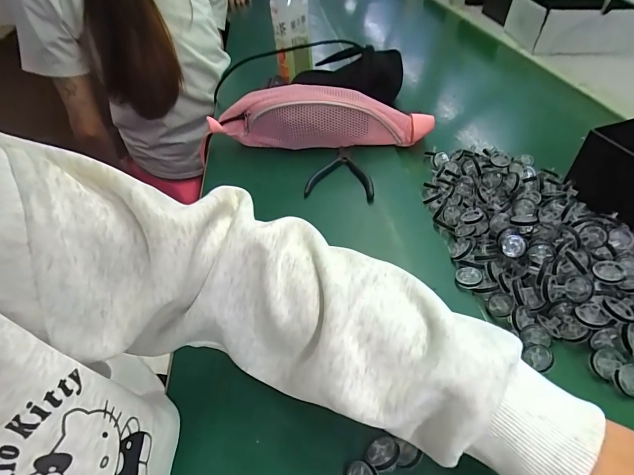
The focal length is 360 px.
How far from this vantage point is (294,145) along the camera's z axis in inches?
22.20

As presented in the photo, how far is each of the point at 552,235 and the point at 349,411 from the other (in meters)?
0.293

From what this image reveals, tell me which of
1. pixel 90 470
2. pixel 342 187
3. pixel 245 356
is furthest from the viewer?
pixel 342 187

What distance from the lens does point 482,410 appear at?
0.184 meters

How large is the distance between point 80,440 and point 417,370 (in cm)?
18.0

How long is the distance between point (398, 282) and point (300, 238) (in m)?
0.075

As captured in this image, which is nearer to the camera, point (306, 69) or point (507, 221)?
point (507, 221)

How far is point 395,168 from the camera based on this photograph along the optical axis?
0.546 metres

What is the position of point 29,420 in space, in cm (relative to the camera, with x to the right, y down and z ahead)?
(-13.2, 8.4, 16.4)

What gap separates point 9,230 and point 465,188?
0.441 meters

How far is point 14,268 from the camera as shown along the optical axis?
0.542 ft

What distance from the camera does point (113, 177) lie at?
0.209 metres

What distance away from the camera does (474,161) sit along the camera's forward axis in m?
0.485

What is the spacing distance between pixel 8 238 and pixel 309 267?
0.159m

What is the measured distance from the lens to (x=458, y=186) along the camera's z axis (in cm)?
45.4

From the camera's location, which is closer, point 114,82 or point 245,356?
point 245,356

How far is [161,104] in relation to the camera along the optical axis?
2.481 feet

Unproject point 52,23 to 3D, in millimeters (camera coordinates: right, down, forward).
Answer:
(-471, -382, 638)

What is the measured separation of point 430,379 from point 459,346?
0.024m

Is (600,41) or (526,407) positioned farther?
(600,41)

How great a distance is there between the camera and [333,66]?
0.637 meters

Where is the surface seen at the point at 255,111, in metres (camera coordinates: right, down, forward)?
(-0.093, -0.190, 0.539)

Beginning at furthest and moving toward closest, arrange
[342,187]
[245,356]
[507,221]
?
[342,187]
[507,221]
[245,356]
